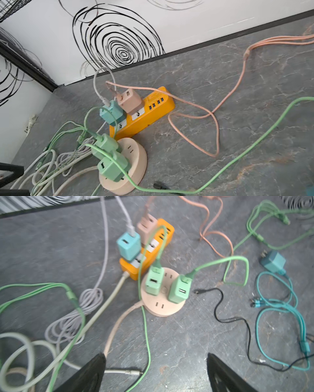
What's the camera depth reading for the point at (248, 58)? Report lengths in inches. Round it. 17 inches
If I'm looking through this camera, how far away is the point at (119, 49)? Report lengths in inches. Round it. 27 inches
Tell me how far into the scene the point at (209, 79) sits, measured from the camera. Report lengths in inches. Round it. 18 inches
